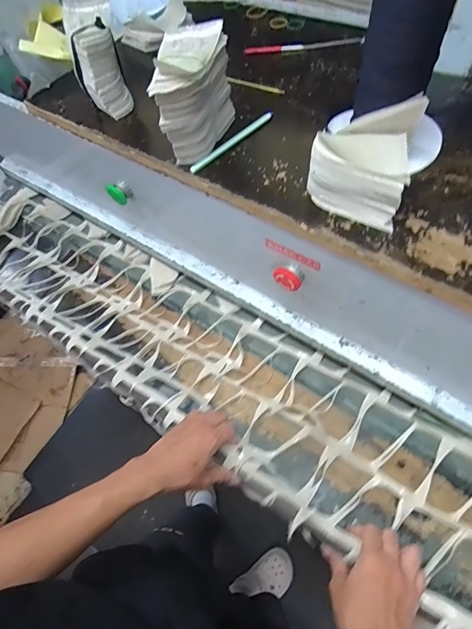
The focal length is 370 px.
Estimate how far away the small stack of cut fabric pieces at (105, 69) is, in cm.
52.0
